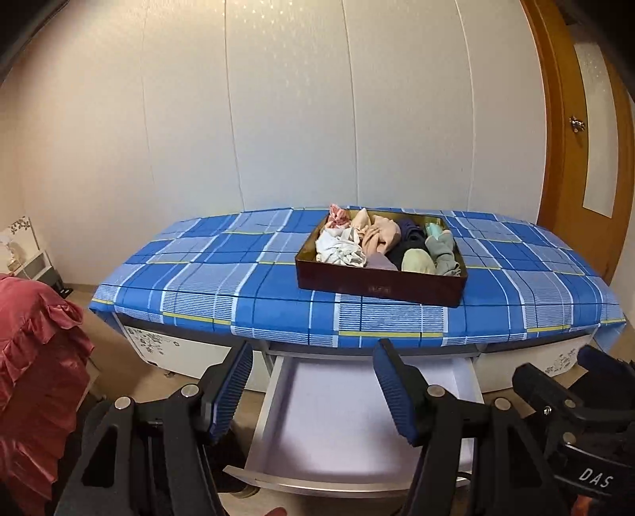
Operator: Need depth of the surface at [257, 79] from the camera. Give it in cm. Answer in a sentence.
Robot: The camera is separated from the surface at [257, 79] by 57.9 centimetres.
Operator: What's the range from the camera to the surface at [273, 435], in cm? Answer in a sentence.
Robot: The surface at [273, 435] has a depth from the camera of 42.5 centimetres.
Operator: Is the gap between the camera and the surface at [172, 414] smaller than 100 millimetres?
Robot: yes
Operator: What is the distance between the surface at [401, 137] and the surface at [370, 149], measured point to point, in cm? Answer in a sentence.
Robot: Measured in 3D, the distance from the surface at [401, 137] to the surface at [370, 149] is 10.8 centimetres.
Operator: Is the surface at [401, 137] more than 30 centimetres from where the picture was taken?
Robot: yes
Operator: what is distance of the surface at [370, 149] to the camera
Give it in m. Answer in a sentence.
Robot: The depth of the surface at [370, 149] is 0.665 metres.
